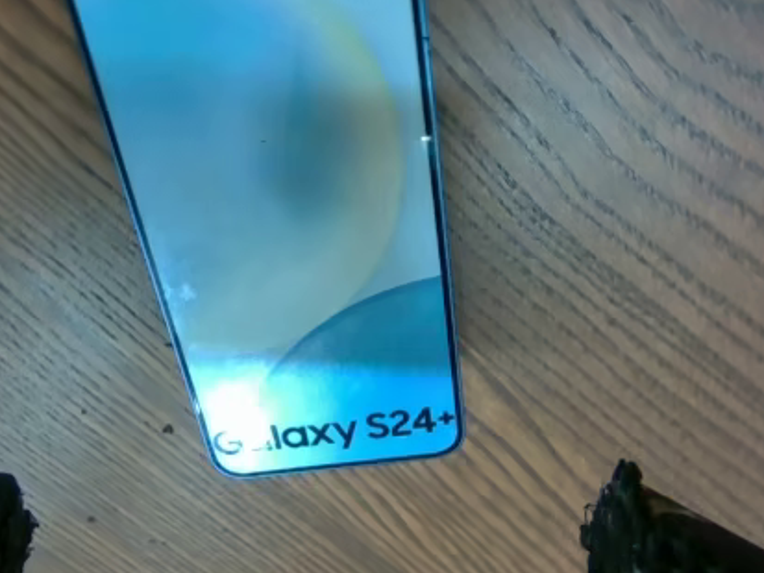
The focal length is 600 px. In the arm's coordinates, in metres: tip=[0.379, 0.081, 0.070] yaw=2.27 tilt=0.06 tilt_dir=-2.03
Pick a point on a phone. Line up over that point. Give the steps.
Phone: at (258, 58)
Going straight down, the gripper lands at: (322, 325)
Gap right in the picture: about -0.015 m
Gap up in the picture: about 0.065 m
Picture right, in the arm's axes = (cos(yaw), sin(yaw)) = (cos(2.27), sin(2.27)) = (-0.644, 0.765)
Picture up, in the arm's axes = (-sin(yaw), cos(yaw)) = (-0.765, -0.644)
Move = gap right * picture right + gap up * picture up = -0.015 * (-0.644, 0.765) + 0.065 * (-0.765, -0.644) = (-0.040, -0.053) m
New position = tip + move = (0.379, 0.081) + (-0.040, -0.053) = (0.339, 0.028) m
Distance to move = sqrt((-0.040)^2 + (-0.053)^2) = 0.066 m
Lined up before the move (within 0.02 m)? 0.066 >= 0.02, so no
